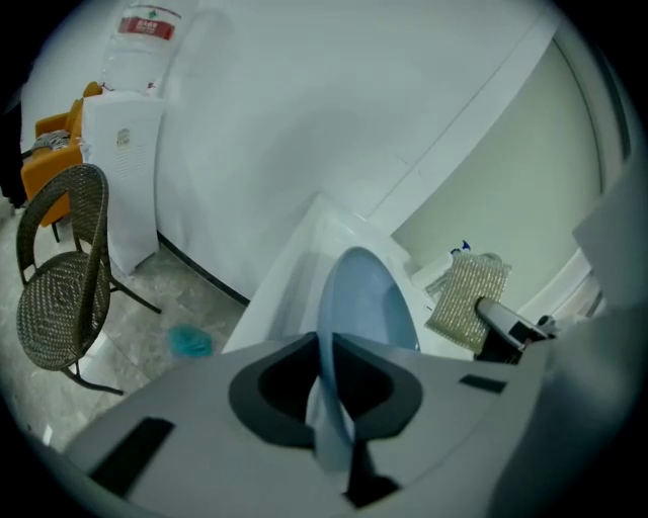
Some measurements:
- How far away from the viewer does the surface at (356, 219) sit?
- 43.8 cm.
- Estimate how far from the lens the surface at (327, 392) is.
- 8.6 cm.
- depth from camera for the surface at (195, 349)
- 55.1 cm.
- Does the camera see the surface at (249, 231) at a greater distance than the surface at (184, 292)? (yes/no)
- No.
- what depth is the surface at (459, 234) at
- 53.5 cm.
- the depth at the surface at (292, 218)?
- 48.2 cm.
